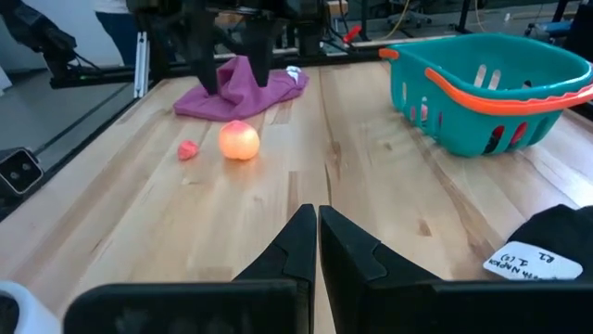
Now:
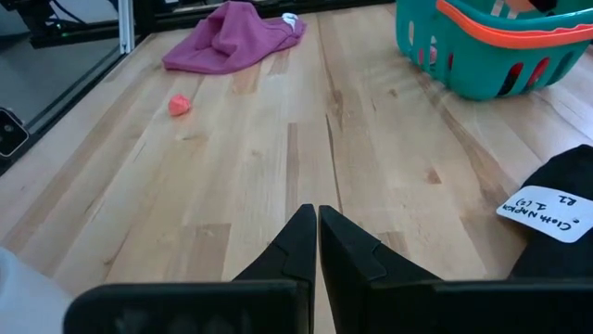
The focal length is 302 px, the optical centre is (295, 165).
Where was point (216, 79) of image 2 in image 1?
[222, 125]
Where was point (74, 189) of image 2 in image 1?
[82, 228]
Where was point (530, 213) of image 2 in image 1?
[513, 269]
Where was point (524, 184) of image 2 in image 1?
[509, 239]
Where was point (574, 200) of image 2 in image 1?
[552, 258]
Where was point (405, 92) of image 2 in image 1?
[399, 145]
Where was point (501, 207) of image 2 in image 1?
[488, 261]
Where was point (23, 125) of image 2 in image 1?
[39, 164]
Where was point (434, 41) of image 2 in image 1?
[425, 99]
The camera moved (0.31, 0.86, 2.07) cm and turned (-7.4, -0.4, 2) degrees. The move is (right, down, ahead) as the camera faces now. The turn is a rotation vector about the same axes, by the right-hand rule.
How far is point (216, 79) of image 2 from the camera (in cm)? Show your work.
Same point in image 1: (222, 125)
Lens distortion: small
Without the rotation = (222, 125) rotated by (7.4, 0.4, -2) degrees = (220, 87)
Parallax in y = 87 - 79 = 8 px, too small to triangulate
Depth ~ 45.1 cm
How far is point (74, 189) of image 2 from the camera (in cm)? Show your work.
Same point in image 1: (82, 228)
Lens distortion: small
Without the rotation = (82, 228) rotated by (7.4, 0.4, -2) degrees = (91, 195)
Parallax in x = 91 - 74 = 17 px
Pixels from centre = 91 - 295 = -204 px
Depth = (focal length * move right - pixels from centre * move ahead) / parallax = (302 * 0.31 - (-204) * 2.07) / 17 = (93.62 - (-422.28)) / 17 = 515.9 / 17 = 30.3 cm
